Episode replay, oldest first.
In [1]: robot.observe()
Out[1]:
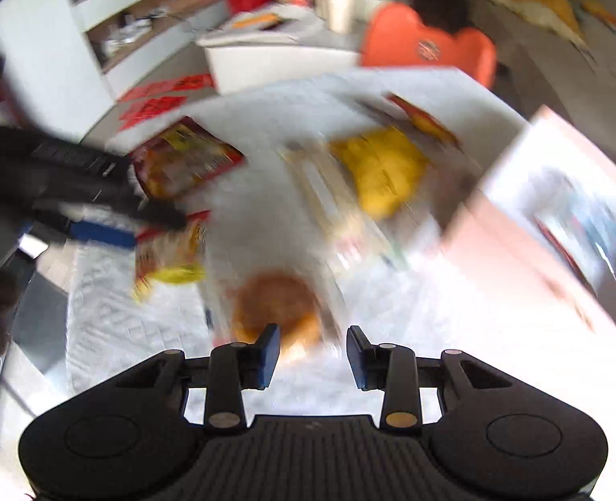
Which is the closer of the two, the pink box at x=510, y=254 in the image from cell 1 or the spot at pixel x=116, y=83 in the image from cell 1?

the pink box at x=510, y=254 in the image from cell 1

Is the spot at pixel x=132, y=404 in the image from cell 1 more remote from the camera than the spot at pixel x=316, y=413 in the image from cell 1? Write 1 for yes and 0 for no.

0

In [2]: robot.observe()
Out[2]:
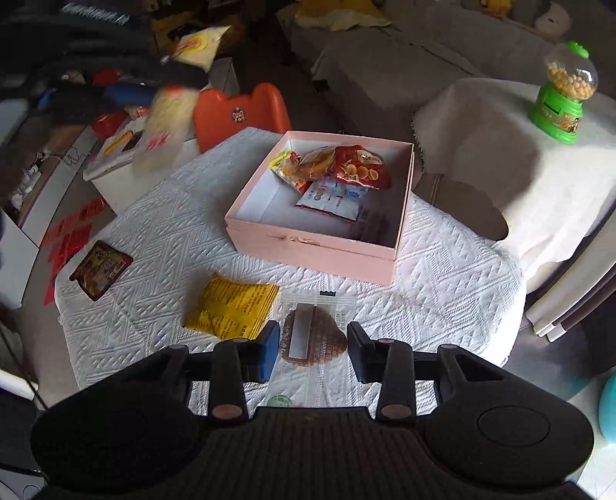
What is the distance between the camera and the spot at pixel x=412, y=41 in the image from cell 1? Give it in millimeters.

522 millimetres

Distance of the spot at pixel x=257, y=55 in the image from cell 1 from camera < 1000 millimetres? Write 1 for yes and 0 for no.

1

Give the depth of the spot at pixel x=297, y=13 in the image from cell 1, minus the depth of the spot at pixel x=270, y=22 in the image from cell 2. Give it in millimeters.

-1129 millimetres

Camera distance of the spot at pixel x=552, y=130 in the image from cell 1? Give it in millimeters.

211 millimetres

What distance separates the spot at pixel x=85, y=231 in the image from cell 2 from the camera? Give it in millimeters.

1279 millimetres

